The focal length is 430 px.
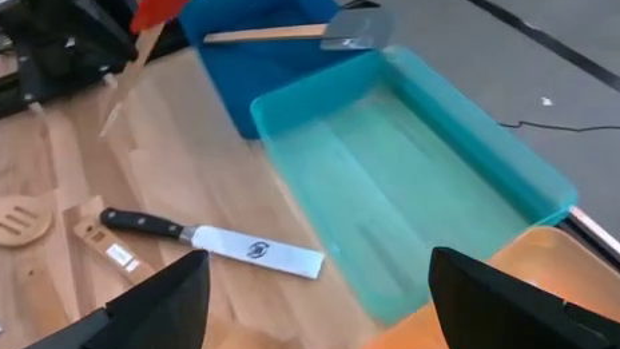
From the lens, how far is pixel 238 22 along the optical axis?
66.2 centimetres

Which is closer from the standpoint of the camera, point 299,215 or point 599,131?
point 299,215

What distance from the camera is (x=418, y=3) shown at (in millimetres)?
2202

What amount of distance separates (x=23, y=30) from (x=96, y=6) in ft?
0.931

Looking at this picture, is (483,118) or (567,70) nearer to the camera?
(483,118)

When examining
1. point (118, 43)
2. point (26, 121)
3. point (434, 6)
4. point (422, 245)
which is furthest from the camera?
point (434, 6)

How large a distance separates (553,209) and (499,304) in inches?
12.73

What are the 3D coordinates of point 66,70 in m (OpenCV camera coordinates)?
(-0.340, -0.145, 0.588)

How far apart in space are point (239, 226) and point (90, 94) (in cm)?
33.7

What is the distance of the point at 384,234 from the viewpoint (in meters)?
0.411

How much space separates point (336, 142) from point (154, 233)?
21.8cm

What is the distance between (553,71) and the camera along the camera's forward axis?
178.4 cm

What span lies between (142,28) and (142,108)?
0.908ft

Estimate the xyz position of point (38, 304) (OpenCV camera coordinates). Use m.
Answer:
(-0.258, 0.123, 0.389)

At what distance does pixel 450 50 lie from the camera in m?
1.939

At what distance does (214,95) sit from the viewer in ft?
1.874

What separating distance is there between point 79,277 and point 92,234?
0.046 m

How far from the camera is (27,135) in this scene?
0.553m

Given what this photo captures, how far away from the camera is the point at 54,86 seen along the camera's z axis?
0.583 m

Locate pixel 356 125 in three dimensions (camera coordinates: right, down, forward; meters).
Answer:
(0.052, -0.056, 0.506)

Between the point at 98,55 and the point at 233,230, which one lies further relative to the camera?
the point at 98,55

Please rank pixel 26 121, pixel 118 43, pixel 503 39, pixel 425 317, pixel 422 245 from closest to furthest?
1. pixel 425 317
2. pixel 118 43
3. pixel 422 245
4. pixel 26 121
5. pixel 503 39

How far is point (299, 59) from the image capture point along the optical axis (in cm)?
60.1
